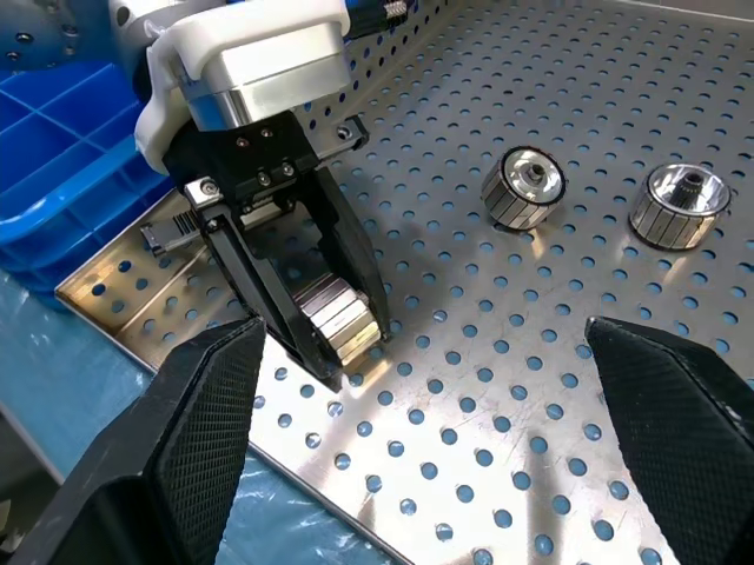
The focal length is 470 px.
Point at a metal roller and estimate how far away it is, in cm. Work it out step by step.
Position in the image: (681, 200)
Opposite edges: (652, 244), (703, 167)
Size in pixels = sqrt((703 - 652)^2 + (244 - 167)^2) = 92 px
Real size ≈ 4.1 cm
Depth = focal length * real size / size in pixels = 470 * 4.1 / 92 = 20.9 cm
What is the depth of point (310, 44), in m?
0.121
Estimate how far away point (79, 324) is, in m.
0.221
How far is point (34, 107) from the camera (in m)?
0.305
